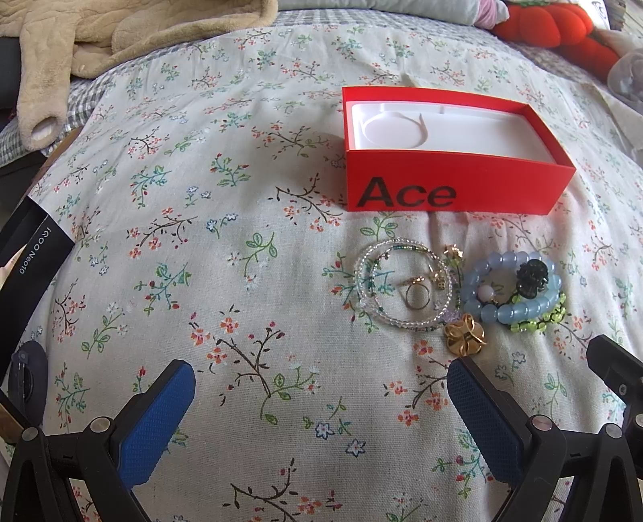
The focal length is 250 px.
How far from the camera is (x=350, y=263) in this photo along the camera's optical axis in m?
0.190

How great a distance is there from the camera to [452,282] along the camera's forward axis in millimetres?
182

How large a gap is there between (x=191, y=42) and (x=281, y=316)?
22.04 inches

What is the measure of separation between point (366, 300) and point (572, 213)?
0.711ft

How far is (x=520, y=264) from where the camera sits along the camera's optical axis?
0.562 ft

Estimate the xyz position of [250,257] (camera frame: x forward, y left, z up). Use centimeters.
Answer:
(19.2, 4.8, 0.8)

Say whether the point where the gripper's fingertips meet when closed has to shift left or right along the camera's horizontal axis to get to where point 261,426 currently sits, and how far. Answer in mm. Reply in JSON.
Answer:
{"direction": "left", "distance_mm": 31}

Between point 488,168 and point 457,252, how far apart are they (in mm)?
64

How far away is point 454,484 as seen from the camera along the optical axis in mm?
111

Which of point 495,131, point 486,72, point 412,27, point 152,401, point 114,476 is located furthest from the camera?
point 412,27

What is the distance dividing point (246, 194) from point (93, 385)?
0.184 meters

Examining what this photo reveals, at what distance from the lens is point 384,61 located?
359 mm

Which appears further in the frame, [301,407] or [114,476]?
[301,407]

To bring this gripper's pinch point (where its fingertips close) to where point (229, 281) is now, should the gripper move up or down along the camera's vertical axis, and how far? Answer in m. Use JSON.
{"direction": "up", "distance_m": 0.027}

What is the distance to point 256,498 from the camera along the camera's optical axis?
112 millimetres

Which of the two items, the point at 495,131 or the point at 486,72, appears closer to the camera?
the point at 495,131

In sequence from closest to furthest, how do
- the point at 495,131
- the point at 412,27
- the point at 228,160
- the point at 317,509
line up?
the point at 317,509 < the point at 495,131 < the point at 228,160 < the point at 412,27

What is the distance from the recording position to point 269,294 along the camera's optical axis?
18.1cm

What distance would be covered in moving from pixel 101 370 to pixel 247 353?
0.107m

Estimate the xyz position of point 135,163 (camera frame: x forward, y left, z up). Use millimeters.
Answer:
(256, 201, 115)

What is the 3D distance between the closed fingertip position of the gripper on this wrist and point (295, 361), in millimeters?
34

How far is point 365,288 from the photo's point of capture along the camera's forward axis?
0.181 m

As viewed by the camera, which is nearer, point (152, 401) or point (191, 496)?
point (152, 401)

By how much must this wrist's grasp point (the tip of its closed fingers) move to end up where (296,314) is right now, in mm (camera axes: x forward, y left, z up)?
(43, 15, 8)

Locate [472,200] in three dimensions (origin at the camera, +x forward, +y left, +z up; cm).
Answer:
(19.6, -11.3, 5.2)

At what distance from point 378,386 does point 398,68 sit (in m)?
0.436

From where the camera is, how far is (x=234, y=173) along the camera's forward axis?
237mm
